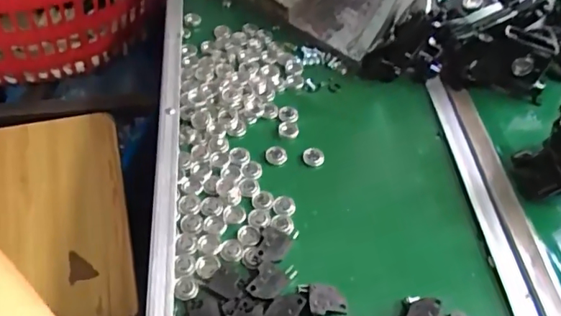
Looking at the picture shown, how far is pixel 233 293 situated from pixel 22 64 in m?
0.557

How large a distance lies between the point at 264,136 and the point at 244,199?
0.238ft

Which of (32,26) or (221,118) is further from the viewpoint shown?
(32,26)

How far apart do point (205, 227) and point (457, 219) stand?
20.8 centimetres

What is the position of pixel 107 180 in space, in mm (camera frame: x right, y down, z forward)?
(-240, 31, 705)

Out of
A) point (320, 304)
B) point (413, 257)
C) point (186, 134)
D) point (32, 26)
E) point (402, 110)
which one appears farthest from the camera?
point (32, 26)

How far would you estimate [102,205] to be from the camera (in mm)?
685

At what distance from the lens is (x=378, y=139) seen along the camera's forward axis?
1.557 ft

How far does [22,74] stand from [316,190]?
1.798 ft

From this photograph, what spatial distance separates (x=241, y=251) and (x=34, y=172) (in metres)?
0.456

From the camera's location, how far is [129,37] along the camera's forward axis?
821 mm

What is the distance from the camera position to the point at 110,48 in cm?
80.6

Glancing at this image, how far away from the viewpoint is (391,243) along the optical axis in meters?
0.410

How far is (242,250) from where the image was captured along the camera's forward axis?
0.392 metres

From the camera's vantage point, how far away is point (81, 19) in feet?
2.357

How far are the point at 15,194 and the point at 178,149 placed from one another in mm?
379

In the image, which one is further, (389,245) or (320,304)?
(389,245)

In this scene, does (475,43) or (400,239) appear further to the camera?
(475,43)

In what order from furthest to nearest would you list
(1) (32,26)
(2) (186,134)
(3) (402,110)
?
(1) (32,26), (3) (402,110), (2) (186,134)

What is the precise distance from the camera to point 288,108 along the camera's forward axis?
0.487m

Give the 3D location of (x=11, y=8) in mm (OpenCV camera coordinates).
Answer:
(-345, -193, 650)

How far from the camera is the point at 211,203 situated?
0.417 meters

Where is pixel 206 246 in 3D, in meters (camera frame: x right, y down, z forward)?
(-0.057, 0.069, 0.395)
